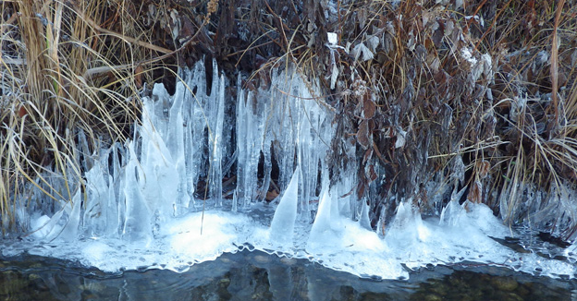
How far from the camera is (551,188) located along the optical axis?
2.95m

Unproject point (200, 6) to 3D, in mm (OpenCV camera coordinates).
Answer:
(-480, -783, 3015)

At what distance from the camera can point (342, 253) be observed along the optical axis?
104 inches

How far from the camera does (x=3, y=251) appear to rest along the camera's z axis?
8.09ft

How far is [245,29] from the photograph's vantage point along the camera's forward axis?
120 inches

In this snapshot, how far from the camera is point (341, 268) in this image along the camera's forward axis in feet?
8.30

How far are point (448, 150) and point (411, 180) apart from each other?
0.97 ft

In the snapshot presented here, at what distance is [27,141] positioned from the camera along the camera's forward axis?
8.76ft

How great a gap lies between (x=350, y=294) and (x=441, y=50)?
1.38m

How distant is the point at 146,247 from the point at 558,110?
2.18 meters

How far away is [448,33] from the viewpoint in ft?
8.35

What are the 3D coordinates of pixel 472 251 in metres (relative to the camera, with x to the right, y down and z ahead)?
(0.92, 0.50, 2.73)

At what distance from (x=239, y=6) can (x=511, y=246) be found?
1871 millimetres

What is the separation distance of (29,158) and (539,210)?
2.67 metres

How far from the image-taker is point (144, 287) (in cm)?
228

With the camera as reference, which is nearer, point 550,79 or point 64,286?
point 64,286

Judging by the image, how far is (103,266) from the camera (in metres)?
2.41

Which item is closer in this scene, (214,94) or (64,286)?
(64,286)

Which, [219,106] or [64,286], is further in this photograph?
[219,106]

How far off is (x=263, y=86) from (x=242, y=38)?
0.46m

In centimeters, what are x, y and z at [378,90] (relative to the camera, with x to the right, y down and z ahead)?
(44, -29, 267)
